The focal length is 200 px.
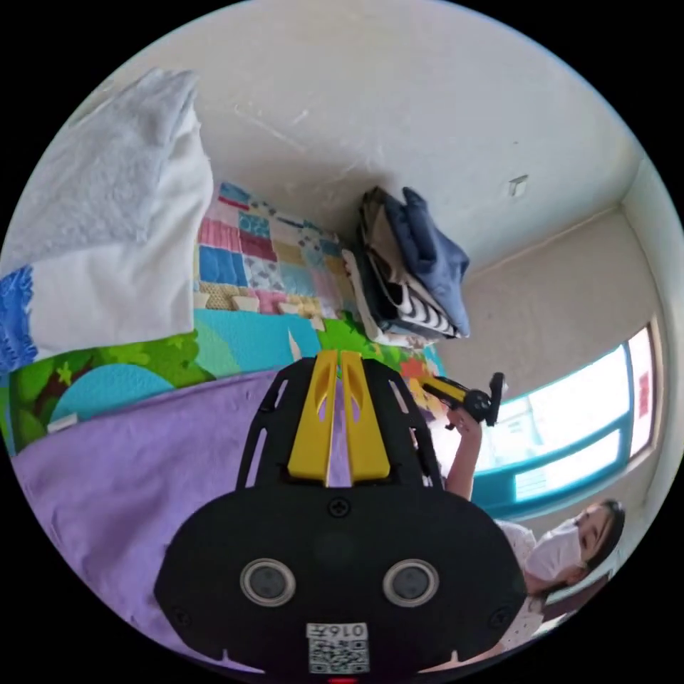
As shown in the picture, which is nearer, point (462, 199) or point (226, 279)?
point (226, 279)

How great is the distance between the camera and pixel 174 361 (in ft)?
0.58

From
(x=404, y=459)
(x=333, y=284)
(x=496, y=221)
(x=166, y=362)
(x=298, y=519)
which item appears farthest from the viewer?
(x=496, y=221)

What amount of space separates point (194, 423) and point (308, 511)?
0.20m

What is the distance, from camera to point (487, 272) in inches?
60.73

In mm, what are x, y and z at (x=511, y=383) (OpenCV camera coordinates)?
(1578, 348, 1500)

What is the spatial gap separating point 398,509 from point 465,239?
129.4 centimetres

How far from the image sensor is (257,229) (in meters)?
0.38

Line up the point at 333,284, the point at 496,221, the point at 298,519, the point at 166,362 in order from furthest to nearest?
the point at 496,221 → the point at 333,284 → the point at 166,362 → the point at 298,519

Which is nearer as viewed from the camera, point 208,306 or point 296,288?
point 208,306

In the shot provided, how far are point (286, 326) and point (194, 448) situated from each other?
0.770 ft

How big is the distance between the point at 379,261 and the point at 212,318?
332 millimetres

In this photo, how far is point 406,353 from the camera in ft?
2.27

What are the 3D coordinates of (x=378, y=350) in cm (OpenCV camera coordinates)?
(9.0, 1.0, 54.7)

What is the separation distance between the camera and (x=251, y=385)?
0.24 m

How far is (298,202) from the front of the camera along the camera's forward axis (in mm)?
459

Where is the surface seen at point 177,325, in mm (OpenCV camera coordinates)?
(-151, -19, 141)

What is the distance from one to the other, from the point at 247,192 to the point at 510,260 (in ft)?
6.85

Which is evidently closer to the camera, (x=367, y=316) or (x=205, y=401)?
(x=205, y=401)

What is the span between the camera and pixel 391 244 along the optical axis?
1.335 feet

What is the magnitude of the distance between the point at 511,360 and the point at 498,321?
0.38m

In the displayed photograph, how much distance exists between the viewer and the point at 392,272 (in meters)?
0.37

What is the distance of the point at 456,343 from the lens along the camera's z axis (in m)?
1.80
